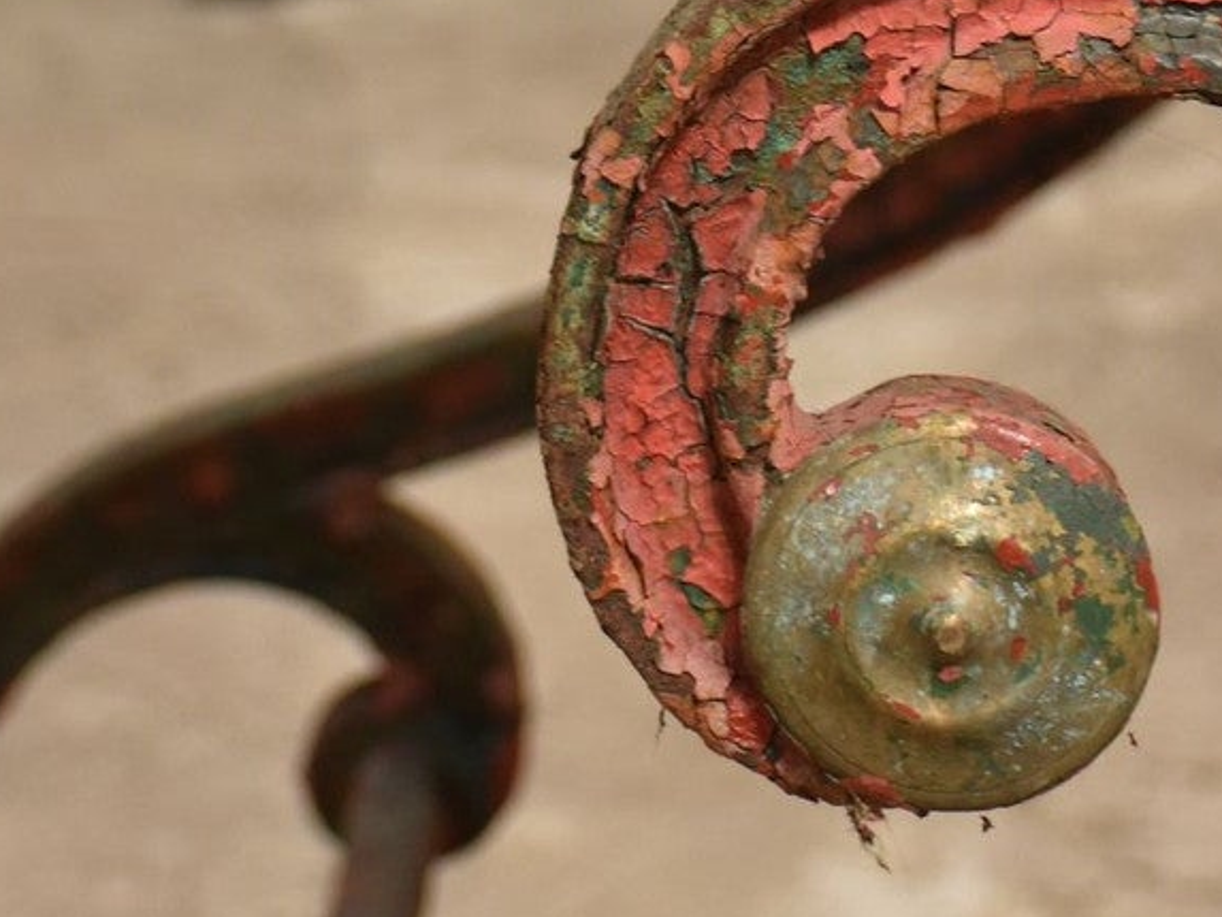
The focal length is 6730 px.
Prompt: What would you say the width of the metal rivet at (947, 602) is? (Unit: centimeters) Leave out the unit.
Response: 5.2

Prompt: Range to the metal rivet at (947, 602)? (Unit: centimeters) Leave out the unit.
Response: 86.3

